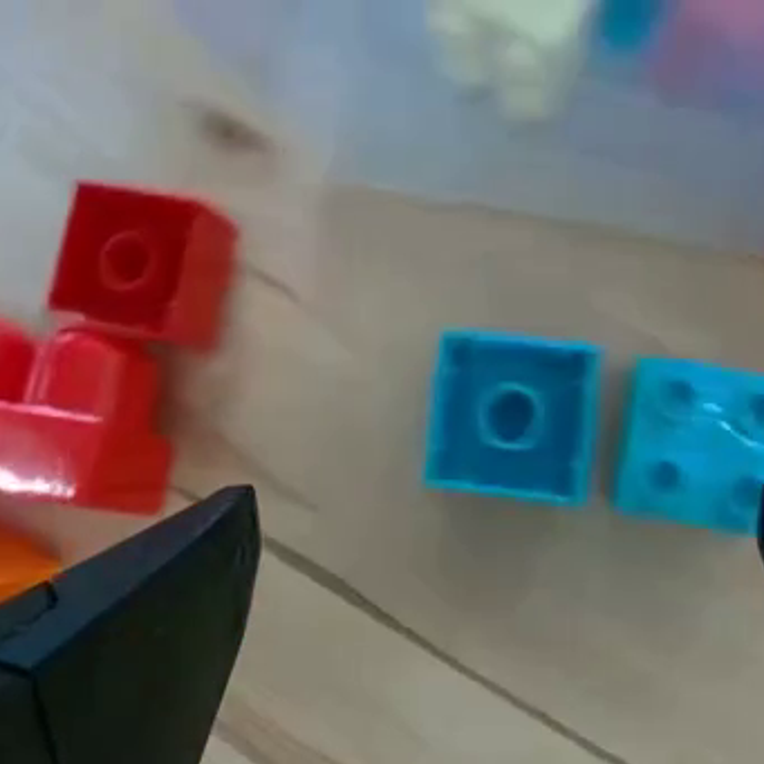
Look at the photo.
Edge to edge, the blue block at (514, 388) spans 3 cm.
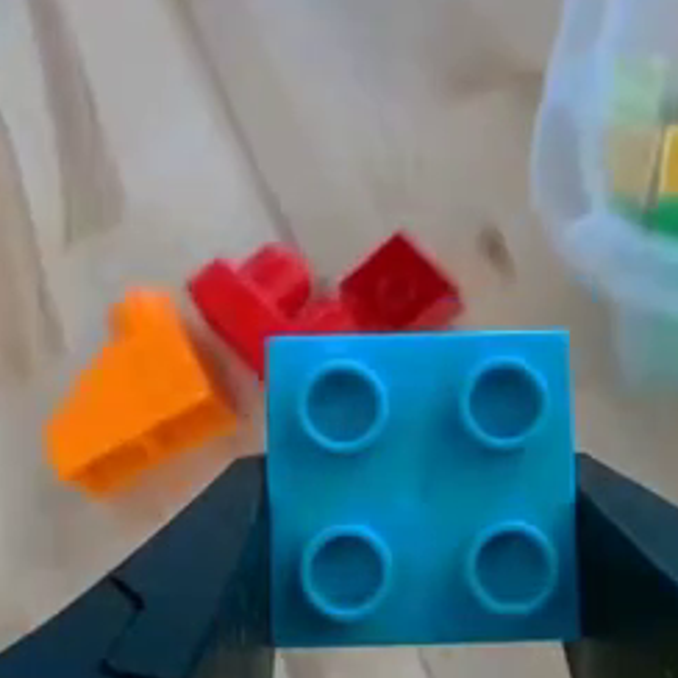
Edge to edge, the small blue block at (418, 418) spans 3 cm.
